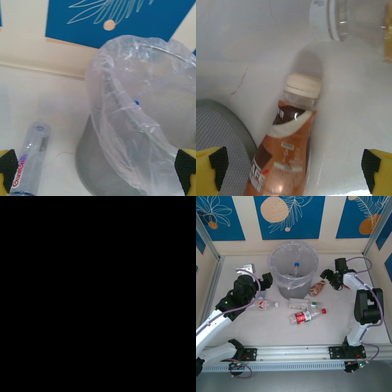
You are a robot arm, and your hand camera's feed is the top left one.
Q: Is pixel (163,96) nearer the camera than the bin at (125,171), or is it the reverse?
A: bin at (125,171)
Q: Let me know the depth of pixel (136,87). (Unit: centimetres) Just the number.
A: 37.5
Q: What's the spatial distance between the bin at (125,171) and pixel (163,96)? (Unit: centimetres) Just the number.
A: 23.6
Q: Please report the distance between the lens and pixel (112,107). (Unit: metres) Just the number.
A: 0.181
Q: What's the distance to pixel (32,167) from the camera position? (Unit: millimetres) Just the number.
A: 320
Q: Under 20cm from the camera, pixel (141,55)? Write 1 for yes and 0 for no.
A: 0
